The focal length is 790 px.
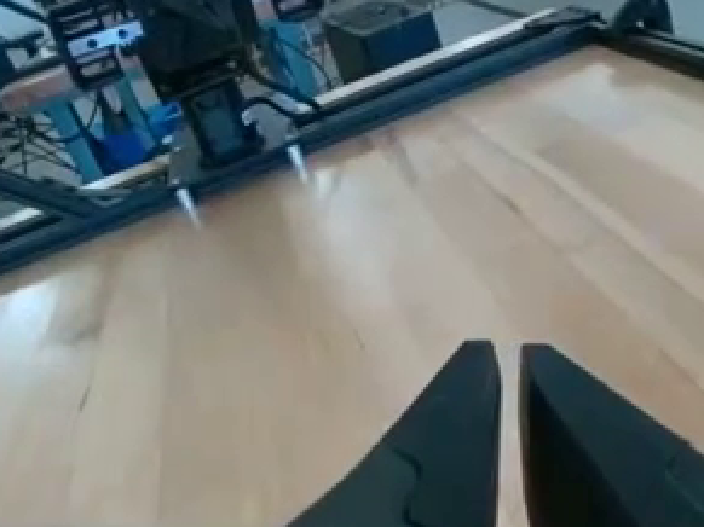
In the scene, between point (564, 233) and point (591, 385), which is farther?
point (564, 233)

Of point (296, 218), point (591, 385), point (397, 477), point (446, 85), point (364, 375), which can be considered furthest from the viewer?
point (446, 85)

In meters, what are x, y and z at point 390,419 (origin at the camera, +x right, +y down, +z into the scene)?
(0.018, 0.071, 0.360)

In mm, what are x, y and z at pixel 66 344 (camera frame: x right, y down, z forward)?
(-193, 55, 558)

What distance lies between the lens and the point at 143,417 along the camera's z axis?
439 millimetres

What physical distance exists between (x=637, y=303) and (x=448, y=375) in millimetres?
298

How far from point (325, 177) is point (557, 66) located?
0.25m

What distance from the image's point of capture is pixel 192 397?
43.8cm

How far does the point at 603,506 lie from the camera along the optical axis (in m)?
0.07

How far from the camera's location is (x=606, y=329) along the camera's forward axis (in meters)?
0.36

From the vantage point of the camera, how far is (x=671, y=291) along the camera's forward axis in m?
0.37

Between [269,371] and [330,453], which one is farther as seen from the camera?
[269,371]

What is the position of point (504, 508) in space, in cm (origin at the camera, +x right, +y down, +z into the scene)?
(5.7, 9.2, 29.0)

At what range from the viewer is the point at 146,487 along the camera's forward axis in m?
0.38

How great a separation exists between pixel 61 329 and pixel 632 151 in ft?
1.37

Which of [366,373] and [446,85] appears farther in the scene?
[446,85]

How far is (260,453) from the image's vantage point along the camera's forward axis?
0.37 meters

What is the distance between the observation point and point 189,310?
1.757 ft

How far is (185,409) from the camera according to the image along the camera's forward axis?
0.43 metres

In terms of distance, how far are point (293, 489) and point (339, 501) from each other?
288mm

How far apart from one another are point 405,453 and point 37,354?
0.53 meters

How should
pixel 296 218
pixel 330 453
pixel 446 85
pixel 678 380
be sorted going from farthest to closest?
pixel 446 85, pixel 296 218, pixel 330 453, pixel 678 380

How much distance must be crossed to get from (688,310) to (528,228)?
13.6 centimetres
